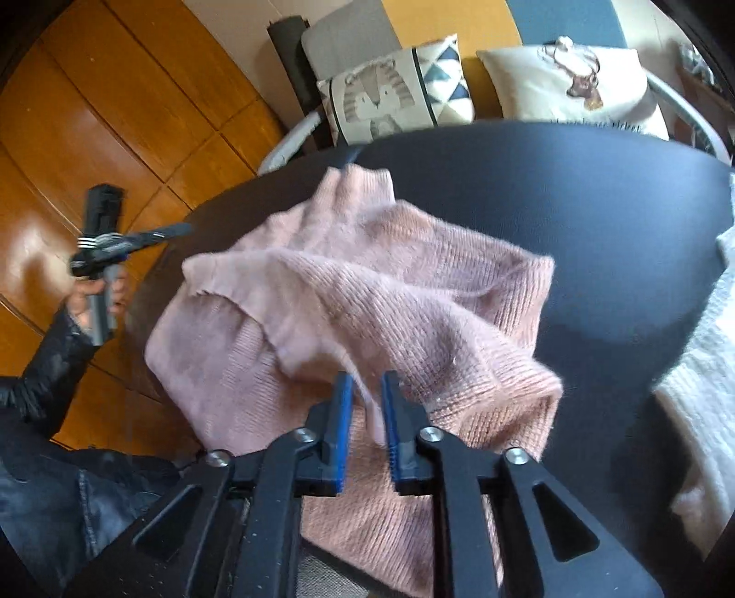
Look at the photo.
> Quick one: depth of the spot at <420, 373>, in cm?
13.9 cm
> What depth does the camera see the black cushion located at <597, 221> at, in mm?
180 mm
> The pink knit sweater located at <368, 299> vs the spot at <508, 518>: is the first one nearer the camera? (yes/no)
no
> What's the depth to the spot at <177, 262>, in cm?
66.7 cm
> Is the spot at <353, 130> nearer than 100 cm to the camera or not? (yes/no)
yes
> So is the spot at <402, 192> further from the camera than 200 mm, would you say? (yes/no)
yes
